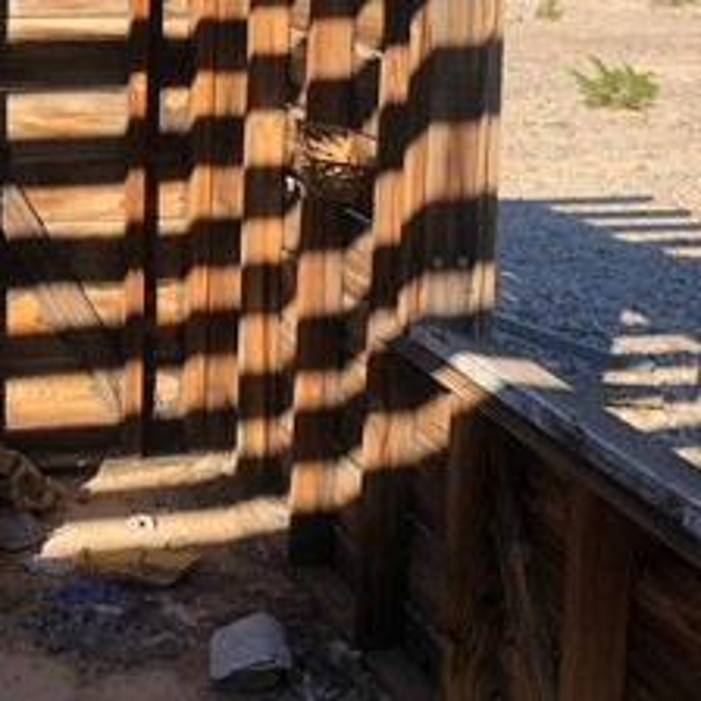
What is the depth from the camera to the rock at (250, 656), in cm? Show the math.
Edges: (207, 652), (292, 652)
Physical size parallel to the image plane ~ 15.7 cm
Apparent size = 292 - 207 = 85 px
Focal length ~ 1620 px
Distance = focal length * physical size / apparent size = 1620 * 15.7 / 85 = 299.2 cm
